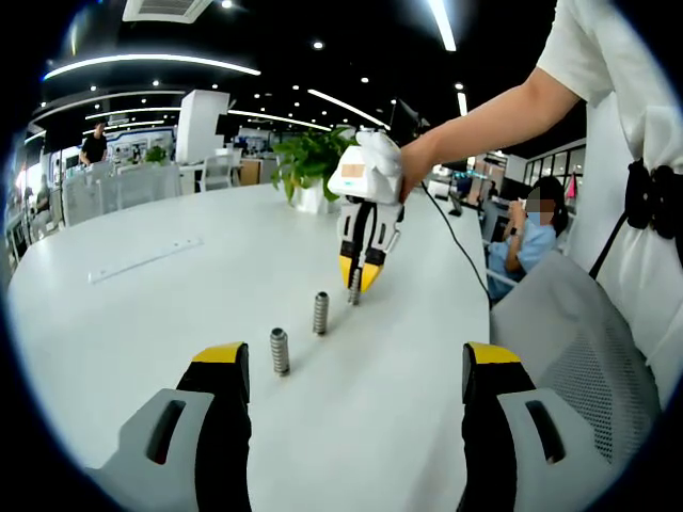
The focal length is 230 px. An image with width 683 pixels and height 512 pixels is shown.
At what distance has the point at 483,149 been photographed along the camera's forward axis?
0.831 feet

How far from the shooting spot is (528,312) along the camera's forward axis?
247mm

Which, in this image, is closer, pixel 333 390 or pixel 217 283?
pixel 333 390

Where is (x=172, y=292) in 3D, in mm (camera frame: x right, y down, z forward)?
(-272, 67, 259)

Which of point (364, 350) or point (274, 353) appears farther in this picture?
point (364, 350)

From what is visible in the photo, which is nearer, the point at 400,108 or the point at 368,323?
the point at 368,323

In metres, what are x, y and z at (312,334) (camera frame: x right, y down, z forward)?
(-0.047, 0.103, 0.255)

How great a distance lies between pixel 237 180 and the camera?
11.309 feet

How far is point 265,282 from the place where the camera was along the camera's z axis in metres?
0.340

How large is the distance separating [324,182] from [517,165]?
6524 millimetres

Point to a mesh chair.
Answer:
[575,341]

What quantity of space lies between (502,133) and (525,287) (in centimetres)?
24.0

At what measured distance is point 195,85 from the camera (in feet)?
10.792

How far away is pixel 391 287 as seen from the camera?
0.383 m

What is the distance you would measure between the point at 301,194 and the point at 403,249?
398 mm

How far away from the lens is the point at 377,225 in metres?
0.285

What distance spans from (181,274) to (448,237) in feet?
2.496

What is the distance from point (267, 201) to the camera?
0.858 metres
